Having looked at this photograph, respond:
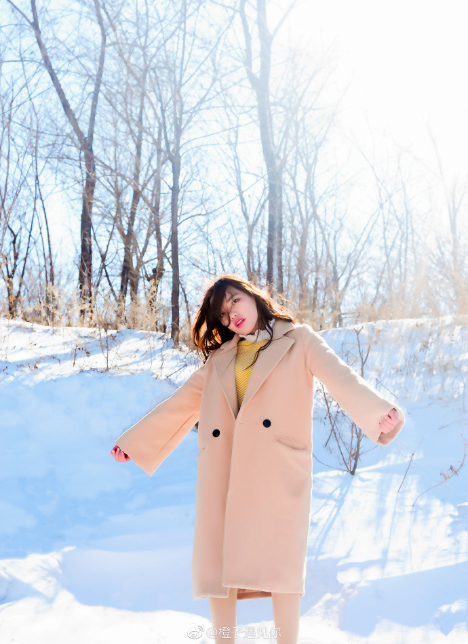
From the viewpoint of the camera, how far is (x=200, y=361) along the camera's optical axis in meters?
6.00

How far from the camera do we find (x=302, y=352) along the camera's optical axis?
7.37 ft

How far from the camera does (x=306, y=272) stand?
401 inches

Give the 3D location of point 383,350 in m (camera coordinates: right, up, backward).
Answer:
(1.80, -0.34, -6.27)

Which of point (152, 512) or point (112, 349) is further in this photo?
point (112, 349)

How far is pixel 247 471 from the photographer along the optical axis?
2.04 meters

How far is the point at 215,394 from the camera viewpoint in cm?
225

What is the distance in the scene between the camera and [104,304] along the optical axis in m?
6.60

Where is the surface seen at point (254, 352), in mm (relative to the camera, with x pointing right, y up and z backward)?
(90, -139, -2346)

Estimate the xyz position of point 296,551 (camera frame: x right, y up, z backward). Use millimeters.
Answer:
(238, -871, -1976)

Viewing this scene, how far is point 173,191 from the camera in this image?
7.01 meters

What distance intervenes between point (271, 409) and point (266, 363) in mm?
197

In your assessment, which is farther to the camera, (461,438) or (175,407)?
(461,438)

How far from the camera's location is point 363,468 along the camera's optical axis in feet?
14.4

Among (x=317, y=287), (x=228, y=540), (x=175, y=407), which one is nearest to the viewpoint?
(x=228, y=540)

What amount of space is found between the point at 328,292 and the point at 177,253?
3924 mm

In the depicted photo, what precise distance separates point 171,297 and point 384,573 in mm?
5231

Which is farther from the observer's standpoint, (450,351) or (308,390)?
(450,351)

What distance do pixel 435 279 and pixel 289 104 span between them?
12.7 ft

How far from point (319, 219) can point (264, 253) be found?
6.60ft

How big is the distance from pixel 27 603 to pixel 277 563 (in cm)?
154

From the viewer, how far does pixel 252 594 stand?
2090 mm

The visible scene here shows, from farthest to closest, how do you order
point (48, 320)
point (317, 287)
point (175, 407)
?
1. point (317, 287)
2. point (48, 320)
3. point (175, 407)
